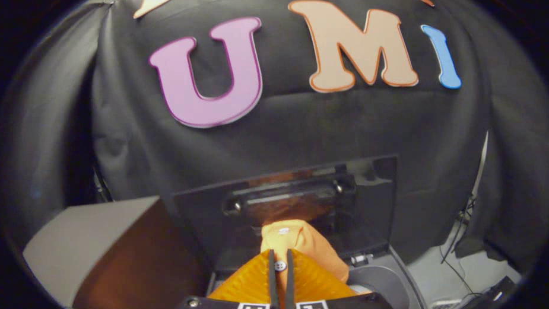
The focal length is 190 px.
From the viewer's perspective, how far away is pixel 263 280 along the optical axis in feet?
0.284

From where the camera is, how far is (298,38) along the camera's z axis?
38.2cm

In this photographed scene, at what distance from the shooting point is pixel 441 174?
46.9cm

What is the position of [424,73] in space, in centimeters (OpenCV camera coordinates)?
(42.1, -28.7, 38.5)

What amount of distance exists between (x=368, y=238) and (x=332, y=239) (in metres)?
0.072

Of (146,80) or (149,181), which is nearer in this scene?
(146,80)

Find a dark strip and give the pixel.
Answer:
(469, 302)

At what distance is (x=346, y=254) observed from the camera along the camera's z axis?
0.956ft

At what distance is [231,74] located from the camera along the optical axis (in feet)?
1.366

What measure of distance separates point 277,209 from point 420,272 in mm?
1035

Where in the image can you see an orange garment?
[302, 242]

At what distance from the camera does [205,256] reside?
1.006 ft

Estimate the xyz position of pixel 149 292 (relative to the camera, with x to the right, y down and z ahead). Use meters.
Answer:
(-0.173, 0.202, 0.151)

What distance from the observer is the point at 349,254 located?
29.2 centimetres

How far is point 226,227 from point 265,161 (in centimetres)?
23.6

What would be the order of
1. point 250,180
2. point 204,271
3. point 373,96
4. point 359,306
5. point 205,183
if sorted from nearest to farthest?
point 359,306
point 250,180
point 204,271
point 373,96
point 205,183

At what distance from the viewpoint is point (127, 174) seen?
0.504 meters

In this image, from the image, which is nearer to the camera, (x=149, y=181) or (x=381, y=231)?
(x=381, y=231)

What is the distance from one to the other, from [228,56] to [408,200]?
0.696 m
